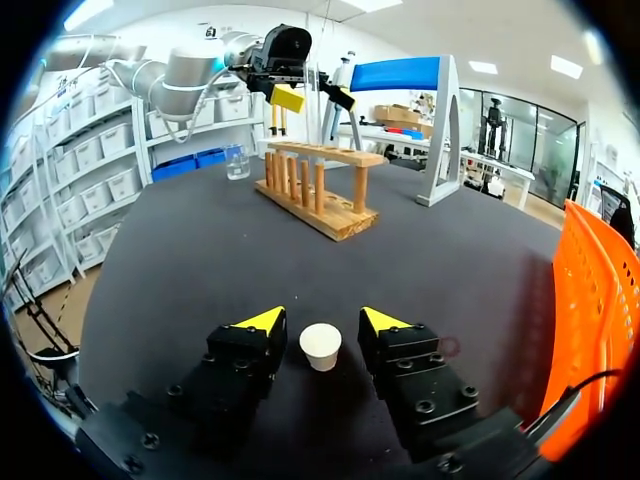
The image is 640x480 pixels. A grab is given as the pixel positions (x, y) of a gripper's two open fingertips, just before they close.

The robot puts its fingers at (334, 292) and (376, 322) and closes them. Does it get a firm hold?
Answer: No

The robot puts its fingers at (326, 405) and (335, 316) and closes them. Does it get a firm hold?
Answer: Yes

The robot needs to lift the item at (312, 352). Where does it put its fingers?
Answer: [[284, 356], [359, 352]]

